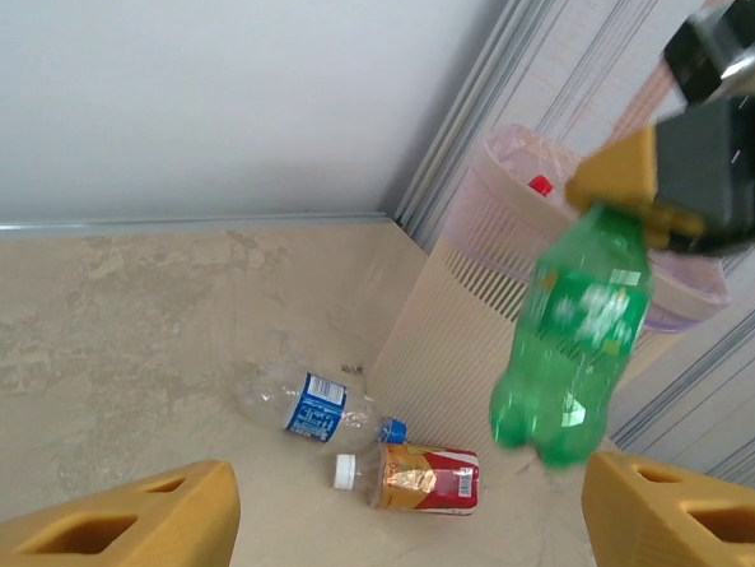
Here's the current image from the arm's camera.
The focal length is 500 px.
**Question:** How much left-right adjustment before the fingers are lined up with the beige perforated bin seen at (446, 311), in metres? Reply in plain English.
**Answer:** Measured left/right from the fingertips, the beige perforated bin seen at (446, 311) sits 0.04 m to the right.

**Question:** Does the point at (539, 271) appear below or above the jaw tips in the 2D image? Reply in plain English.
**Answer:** The point at (539, 271) appears above the jaw tips in the 2D image.

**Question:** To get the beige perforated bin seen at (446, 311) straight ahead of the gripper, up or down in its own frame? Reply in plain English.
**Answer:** To aim directly at the beige perforated bin seen at (446, 311), the end effector must shift, in its own frame, down.

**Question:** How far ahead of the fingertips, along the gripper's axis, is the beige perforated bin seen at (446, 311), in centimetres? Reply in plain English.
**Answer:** The axial distance from the jaws to the beige perforated bin seen at (446, 311) is 33 cm.

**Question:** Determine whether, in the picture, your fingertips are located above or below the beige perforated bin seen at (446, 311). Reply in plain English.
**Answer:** The fingertips appear below the beige perforated bin seen at (446, 311) in the picture.

